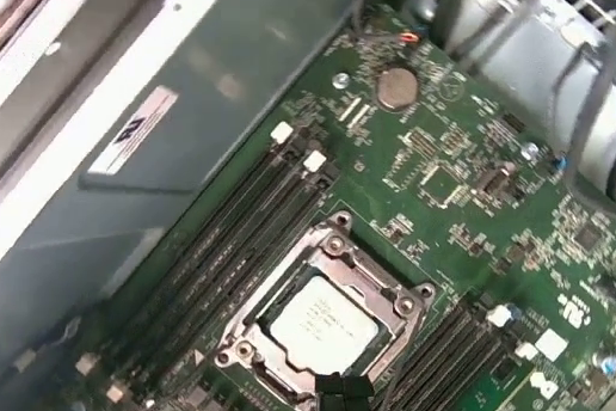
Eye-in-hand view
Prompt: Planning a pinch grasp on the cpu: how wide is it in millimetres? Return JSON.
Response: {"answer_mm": 45}

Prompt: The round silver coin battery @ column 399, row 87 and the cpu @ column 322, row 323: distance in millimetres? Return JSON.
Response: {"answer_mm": 123}

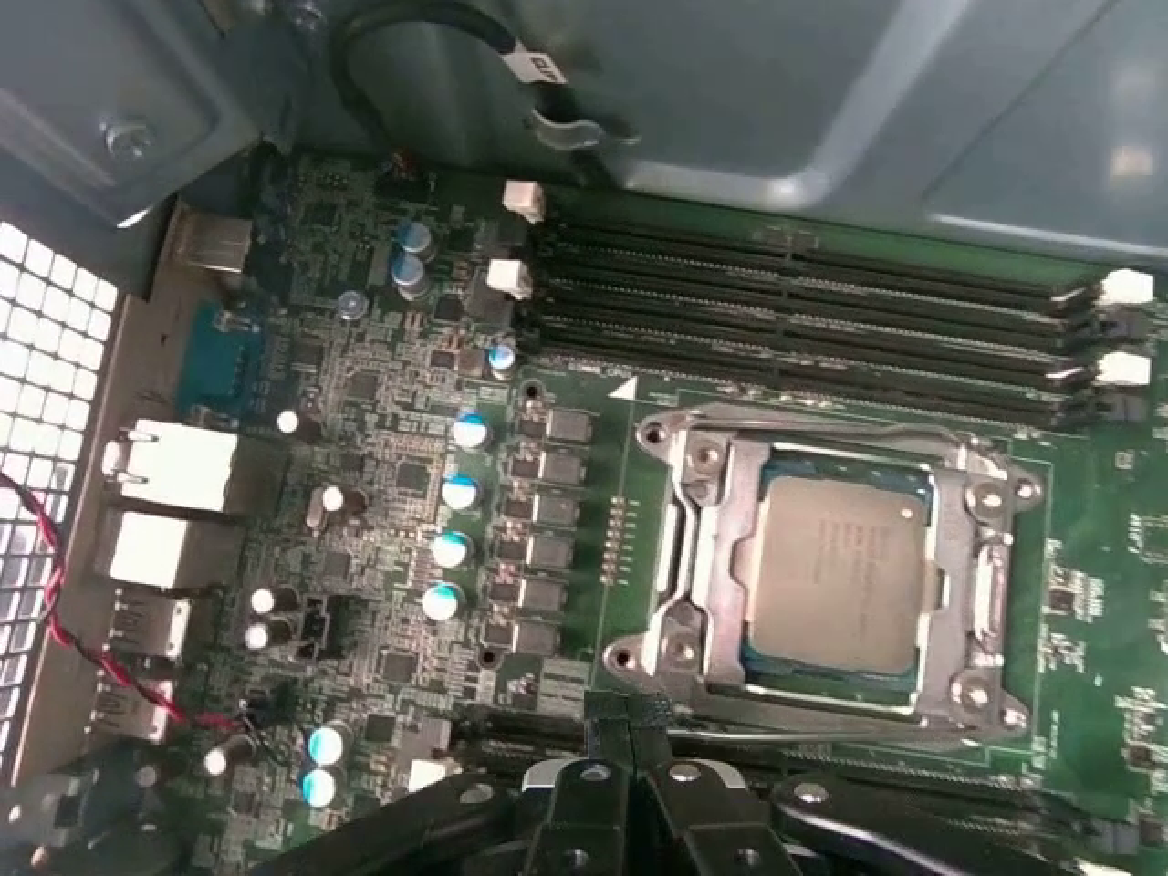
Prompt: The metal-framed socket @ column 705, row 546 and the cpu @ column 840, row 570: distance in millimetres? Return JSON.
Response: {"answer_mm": 32}

